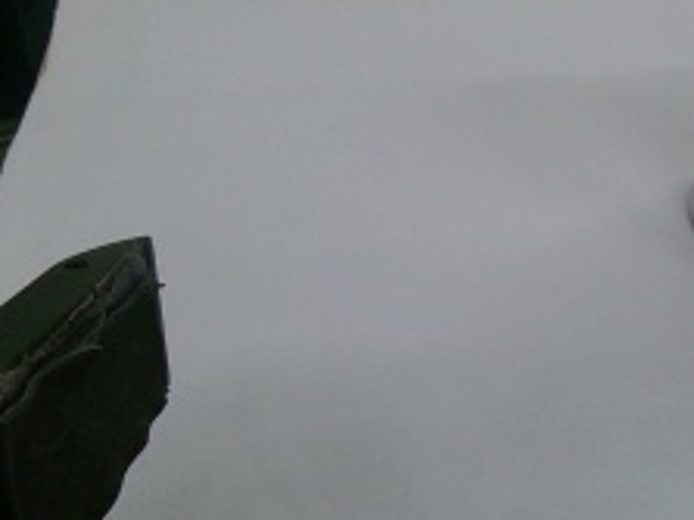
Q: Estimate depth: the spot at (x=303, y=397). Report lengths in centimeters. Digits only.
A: 17.1
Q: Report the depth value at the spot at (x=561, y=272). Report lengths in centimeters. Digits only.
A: 20.0
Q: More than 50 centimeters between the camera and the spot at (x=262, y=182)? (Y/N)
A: N
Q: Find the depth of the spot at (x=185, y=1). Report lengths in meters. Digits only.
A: 0.339
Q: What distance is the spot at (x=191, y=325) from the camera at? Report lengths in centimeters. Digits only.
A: 18.8
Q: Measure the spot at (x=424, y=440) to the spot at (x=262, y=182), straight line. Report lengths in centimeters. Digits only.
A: 11.0
